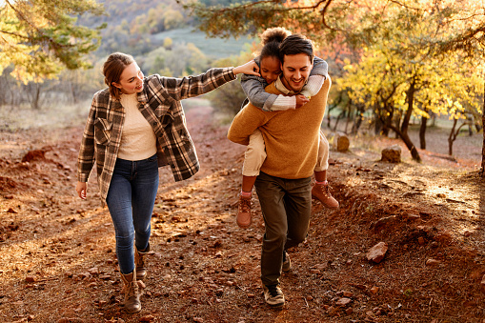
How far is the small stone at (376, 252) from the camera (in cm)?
392.0
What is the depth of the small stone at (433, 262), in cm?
343.9
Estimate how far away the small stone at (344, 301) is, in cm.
333.7
